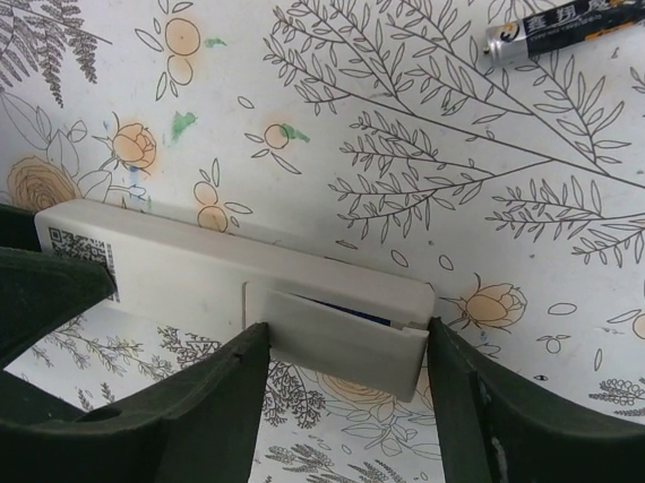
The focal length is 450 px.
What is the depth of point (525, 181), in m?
0.130
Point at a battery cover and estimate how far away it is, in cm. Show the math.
Location: (335, 328)
Edge pixels: (246, 318), (419, 367)
Span in the image = √((419 − 246)² + (367 − 318)²) = 180 px
Actual span ≈ 6.1 cm
Distance = focal length × actual span / span in the image = 450 × 6.1 / 180 = 15.2 cm
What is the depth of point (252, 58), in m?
0.138
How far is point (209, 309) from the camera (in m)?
0.156
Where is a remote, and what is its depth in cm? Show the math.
Location: (192, 266)
Edge pixels: (214, 338), (245, 239)
Span in the image = √((245 − 214)² + (338 − 239)²) = 104 px
Actual span ≈ 3.8 cm
Distance = focal length × actual span / span in the image = 450 × 3.8 / 104 = 16.4 cm
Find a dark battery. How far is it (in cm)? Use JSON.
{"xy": [583, 24], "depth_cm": 10.4}
